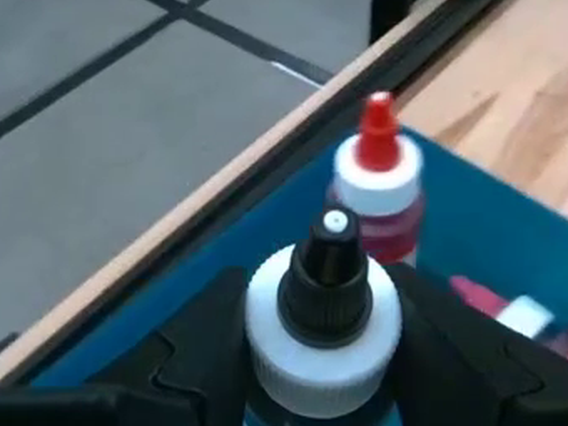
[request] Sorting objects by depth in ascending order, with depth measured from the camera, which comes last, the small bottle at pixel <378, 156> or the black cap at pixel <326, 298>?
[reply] The small bottle
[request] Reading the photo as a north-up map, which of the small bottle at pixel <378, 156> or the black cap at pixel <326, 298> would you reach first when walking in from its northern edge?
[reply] The small bottle
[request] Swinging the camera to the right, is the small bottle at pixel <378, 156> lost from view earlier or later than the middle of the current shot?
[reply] Later
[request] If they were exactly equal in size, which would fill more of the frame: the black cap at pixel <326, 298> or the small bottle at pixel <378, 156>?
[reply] The black cap
